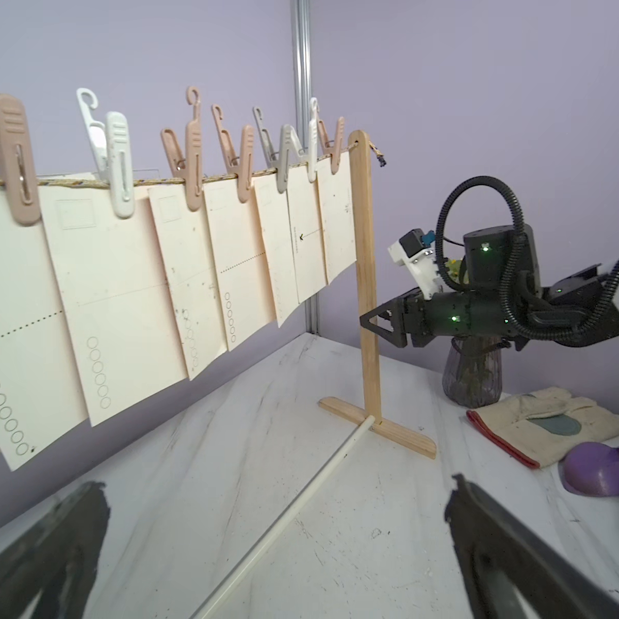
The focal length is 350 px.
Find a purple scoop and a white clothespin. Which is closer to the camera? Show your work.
Purple scoop: pixel (598, 471), depth ≈ 49.1 cm
White clothespin: pixel (106, 134), depth ≈ 19.5 cm
Compare the depths: 19.5 < 49.1
Closer to the camera: white clothespin
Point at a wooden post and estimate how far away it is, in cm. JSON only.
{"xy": [416, 441], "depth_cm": 58.1}
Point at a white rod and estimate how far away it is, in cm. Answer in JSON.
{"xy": [264, 542], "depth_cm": 45.0}
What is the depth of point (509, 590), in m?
0.082
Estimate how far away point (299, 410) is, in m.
0.692
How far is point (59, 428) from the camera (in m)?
0.207
